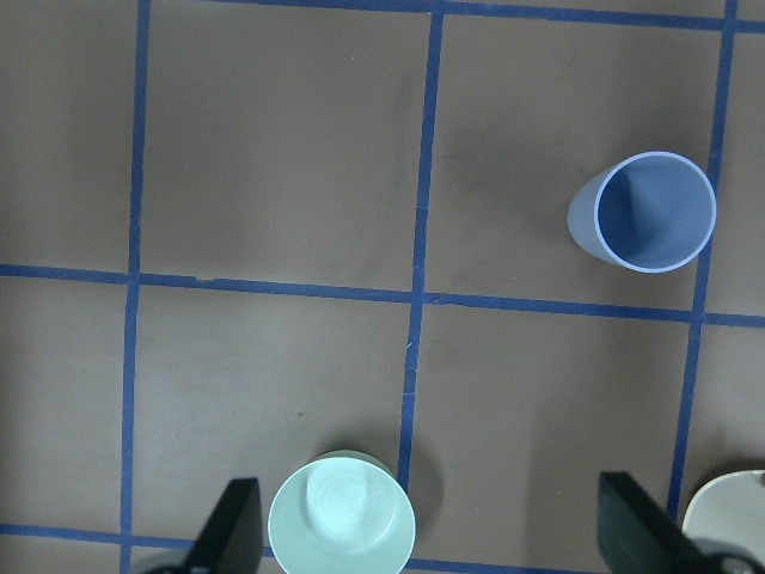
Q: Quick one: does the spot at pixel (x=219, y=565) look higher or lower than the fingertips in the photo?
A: lower
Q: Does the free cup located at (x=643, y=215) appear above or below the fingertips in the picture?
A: above
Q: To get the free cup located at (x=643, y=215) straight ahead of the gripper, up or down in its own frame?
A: up
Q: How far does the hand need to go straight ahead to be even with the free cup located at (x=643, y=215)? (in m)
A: 0.294 m
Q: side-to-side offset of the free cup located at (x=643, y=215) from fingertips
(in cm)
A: 19.3 cm to the right
